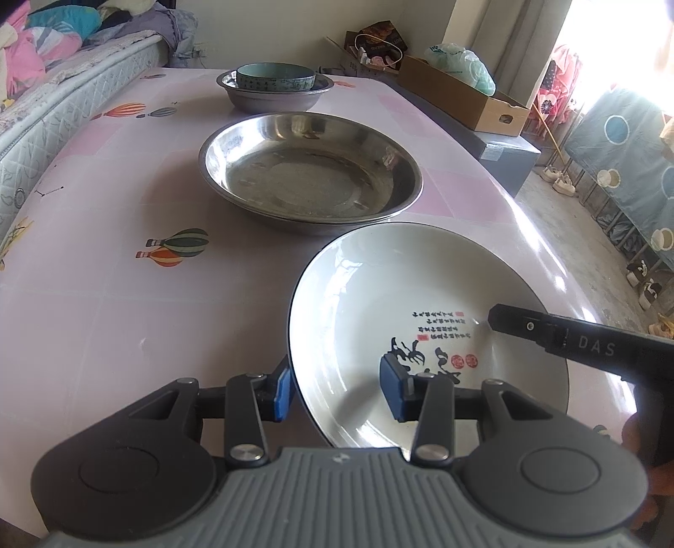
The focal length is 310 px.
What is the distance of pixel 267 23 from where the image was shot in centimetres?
129.3

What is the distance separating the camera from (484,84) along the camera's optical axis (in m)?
0.810

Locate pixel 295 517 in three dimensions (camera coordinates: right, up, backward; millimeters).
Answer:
(-7, -38, -41)

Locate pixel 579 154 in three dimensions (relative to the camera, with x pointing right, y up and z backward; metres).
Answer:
(1.775, 0.983, -1.660)

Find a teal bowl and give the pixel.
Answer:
(274, 76)

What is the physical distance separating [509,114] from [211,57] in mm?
1643

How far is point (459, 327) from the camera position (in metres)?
0.201

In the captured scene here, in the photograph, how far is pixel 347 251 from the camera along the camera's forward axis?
0.640ft

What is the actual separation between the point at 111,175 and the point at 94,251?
11.3 cm

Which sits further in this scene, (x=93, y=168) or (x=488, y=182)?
(x=488, y=182)

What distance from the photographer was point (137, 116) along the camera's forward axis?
1.104ft

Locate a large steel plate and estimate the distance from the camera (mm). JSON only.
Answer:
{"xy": [311, 168], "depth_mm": 295}

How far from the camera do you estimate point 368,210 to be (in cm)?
26.3

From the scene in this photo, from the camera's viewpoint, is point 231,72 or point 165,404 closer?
point 165,404

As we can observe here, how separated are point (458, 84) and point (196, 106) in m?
0.742

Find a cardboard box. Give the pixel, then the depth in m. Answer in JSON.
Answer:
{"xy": [463, 92], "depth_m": 0.732}

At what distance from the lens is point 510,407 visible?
0.073m

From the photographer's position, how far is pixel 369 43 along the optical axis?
135.8cm

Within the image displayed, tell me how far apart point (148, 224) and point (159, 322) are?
0.315 ft

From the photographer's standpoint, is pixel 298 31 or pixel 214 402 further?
pixel 298 31

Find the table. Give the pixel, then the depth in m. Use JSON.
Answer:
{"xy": [105, 316], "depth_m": 0.161}

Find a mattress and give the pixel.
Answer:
(63,96)

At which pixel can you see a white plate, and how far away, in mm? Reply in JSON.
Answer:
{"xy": [379, 287], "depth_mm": 204}
